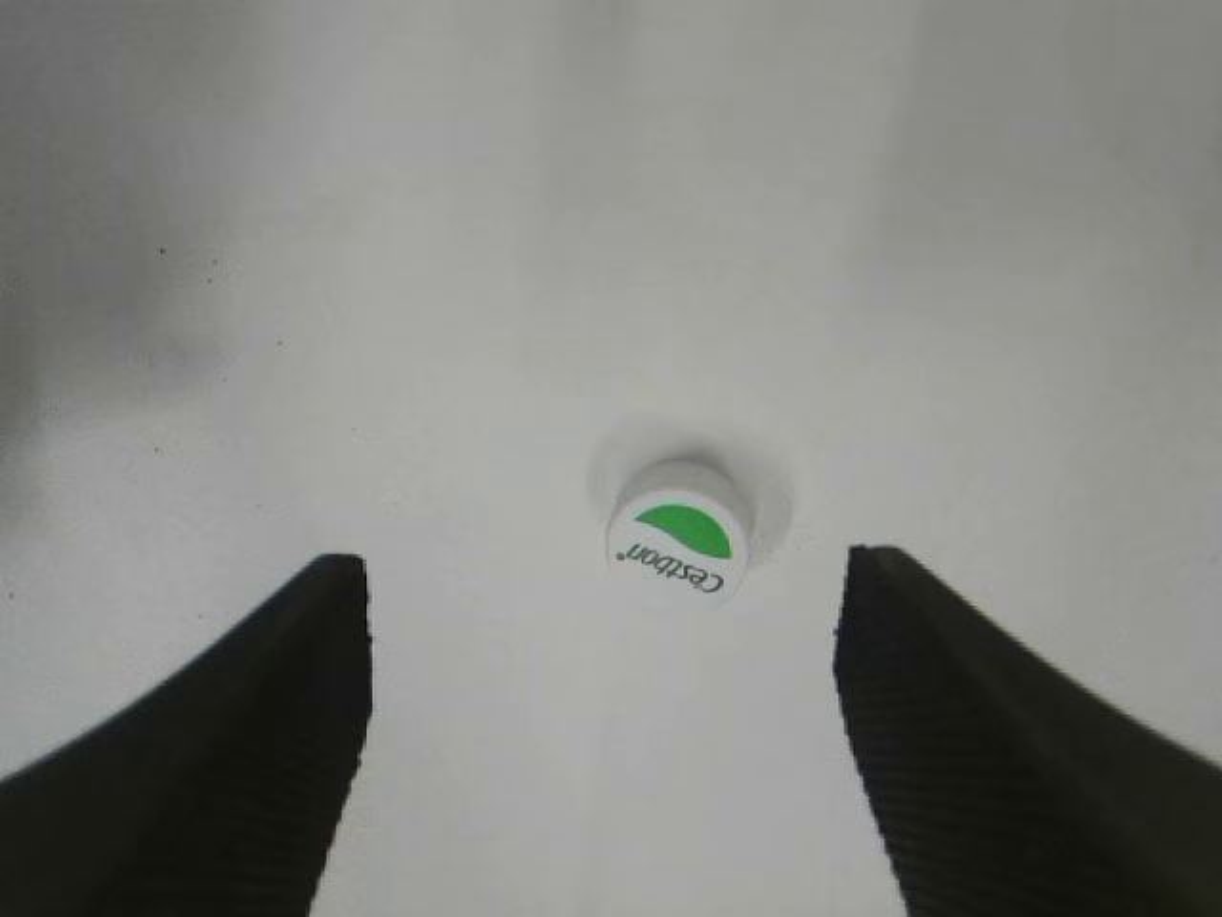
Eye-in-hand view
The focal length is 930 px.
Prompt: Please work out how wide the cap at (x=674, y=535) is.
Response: roughly 0.029 metres

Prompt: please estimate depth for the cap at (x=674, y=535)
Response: Roughly 0.188 metres.

